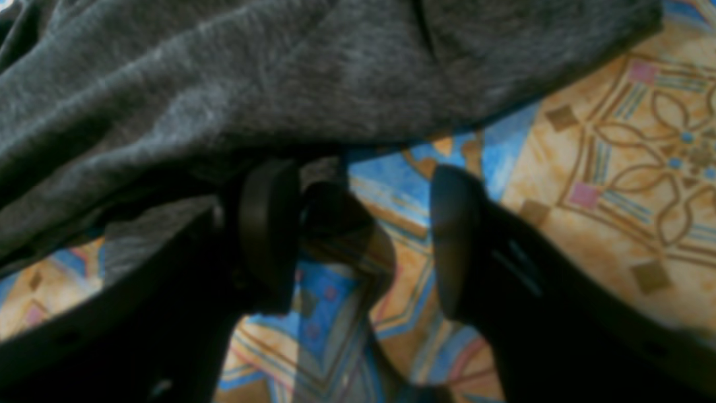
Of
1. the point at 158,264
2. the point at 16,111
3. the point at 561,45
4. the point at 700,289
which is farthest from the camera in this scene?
the point at 16,111

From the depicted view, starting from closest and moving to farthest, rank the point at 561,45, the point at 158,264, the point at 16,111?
the point at 158,264, the point at 561,45, the point at 16,111

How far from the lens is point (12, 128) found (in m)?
0.148

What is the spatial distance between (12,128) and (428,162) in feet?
0.552

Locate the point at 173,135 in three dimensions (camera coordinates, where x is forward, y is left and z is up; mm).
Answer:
(124, 63, 22)

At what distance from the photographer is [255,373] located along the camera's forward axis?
0.121 m

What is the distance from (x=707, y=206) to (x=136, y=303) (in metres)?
0.143

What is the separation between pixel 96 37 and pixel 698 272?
22.2 cm

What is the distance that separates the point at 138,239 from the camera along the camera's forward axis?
13.3 cm

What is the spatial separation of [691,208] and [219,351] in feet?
0.433

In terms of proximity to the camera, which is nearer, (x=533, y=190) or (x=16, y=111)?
(x=533, y=190)

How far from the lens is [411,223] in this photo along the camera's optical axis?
121 millimetres

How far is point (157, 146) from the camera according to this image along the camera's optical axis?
0.409 ft

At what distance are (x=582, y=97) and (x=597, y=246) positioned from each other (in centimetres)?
4.9

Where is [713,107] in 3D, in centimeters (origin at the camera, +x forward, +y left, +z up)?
(10.7, -10.6, 2.8)

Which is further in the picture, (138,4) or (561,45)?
(138,4)

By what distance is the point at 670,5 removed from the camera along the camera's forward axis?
0.394 feet

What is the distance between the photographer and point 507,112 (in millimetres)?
123

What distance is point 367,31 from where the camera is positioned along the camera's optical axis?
0.427ft

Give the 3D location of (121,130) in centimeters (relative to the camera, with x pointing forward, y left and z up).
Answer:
(13.7, 8.9, 2.6)

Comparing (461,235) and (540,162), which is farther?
(540,162)

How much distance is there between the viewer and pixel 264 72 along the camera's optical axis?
12.6 centimetres
